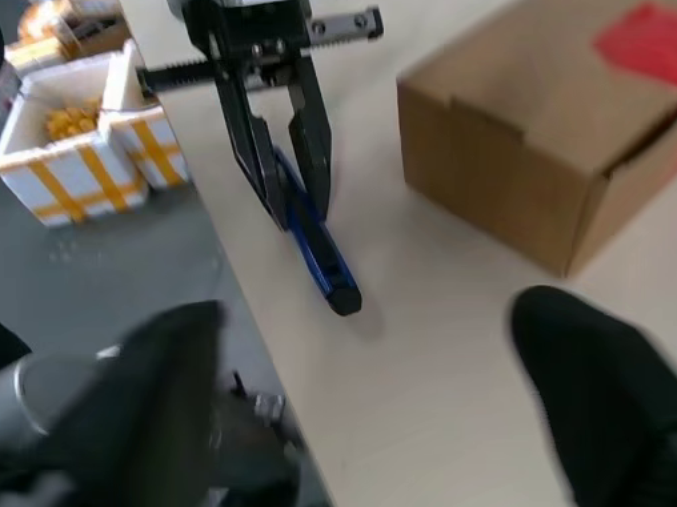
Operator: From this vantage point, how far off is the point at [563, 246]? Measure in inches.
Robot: 8.4 in
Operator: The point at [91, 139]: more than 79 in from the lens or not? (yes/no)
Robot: no
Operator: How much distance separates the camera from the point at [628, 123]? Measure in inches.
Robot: 7.5 in
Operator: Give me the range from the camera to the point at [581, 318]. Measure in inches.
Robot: 3.2 in
